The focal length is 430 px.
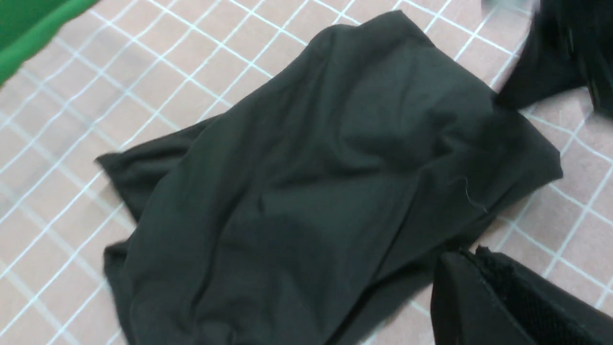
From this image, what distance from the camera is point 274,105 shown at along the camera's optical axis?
1.193 ft

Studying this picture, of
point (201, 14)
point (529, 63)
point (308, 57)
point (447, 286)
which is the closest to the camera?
point (447, 286)

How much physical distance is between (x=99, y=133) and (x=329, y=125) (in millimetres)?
223

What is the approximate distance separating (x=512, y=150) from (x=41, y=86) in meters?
0.45

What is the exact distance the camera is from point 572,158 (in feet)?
1.17

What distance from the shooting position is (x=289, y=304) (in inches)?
13.28

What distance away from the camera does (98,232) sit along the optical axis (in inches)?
14.92

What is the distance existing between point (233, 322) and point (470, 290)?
0.27 metres

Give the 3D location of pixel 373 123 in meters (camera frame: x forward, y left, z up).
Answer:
(0.352, -0.053, 0.044)

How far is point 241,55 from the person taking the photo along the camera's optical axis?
426 mm

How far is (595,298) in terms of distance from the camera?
0.32 meters

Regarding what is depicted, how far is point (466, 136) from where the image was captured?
13.85 inches

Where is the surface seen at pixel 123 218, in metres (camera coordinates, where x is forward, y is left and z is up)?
(0.381, 0.161, -0.036)

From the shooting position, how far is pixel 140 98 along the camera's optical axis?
421 mm

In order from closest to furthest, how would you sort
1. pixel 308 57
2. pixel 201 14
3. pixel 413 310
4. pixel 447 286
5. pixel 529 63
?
pixel 447 286
pixel 529 63
pixel 413 310
pixel 308 57
pixel 201 14

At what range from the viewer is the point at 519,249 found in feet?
1.10

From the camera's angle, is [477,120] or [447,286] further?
[477,120]

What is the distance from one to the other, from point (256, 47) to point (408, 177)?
20.0 centimetres

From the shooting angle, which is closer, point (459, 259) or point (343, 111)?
point (459, 259)

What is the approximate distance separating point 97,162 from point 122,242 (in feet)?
0.28

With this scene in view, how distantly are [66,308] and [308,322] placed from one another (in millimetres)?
202

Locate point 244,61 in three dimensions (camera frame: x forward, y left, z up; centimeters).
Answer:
(42.4, 6.2, 11.4)

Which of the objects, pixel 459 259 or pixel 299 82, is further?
pixel 299 82
